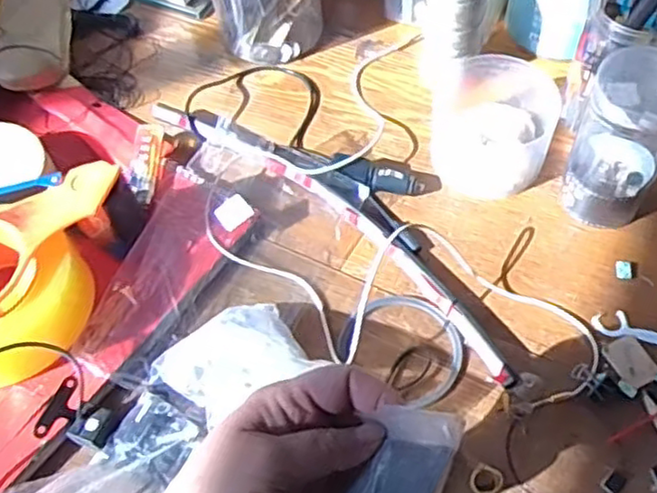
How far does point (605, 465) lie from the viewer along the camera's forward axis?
415 mm

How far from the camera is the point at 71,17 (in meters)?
0.673

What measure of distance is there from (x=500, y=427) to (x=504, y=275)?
0.390 ft

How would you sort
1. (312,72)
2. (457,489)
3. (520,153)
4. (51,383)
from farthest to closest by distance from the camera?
(312,72) → (520,153) → (51,383) → (457,489)

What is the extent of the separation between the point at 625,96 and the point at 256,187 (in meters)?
0.280

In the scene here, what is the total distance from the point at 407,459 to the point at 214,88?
1.426ft

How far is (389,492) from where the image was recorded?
0.882ft

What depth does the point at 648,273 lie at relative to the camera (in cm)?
49.0

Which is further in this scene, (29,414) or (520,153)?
(520,153)

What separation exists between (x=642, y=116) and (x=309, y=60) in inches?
12.61

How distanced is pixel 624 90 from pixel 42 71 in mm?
470

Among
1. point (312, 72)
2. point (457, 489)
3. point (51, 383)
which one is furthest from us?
point (312, 72)

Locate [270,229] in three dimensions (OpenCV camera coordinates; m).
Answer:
(-0.045, -0.013, 0.534)

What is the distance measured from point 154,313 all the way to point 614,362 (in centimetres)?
32.0

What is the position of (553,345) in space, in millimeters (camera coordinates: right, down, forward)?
(158, 70, 466)

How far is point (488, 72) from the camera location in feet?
1.821

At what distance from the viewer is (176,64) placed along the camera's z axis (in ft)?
2.204

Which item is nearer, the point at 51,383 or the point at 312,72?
the point at 51,383

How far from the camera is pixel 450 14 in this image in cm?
55.1

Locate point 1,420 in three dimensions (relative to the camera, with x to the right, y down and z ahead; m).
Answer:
(-0.215, 0.115, 0.453)

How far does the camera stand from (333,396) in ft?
1.008

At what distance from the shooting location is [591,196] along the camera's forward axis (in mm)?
503
